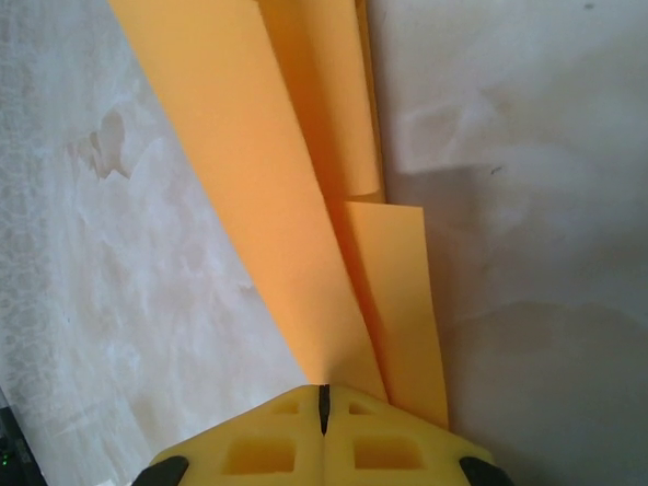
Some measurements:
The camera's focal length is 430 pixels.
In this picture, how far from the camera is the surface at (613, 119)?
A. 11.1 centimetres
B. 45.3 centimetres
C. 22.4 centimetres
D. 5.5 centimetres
D
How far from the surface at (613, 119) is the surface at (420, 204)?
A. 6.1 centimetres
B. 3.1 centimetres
B
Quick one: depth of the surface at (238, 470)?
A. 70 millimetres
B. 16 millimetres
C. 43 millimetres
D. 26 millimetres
A
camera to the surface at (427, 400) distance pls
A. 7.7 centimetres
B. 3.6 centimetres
A
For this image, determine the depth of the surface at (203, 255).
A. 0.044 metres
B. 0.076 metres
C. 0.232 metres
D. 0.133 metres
D
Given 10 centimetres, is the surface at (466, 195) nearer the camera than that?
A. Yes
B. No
A
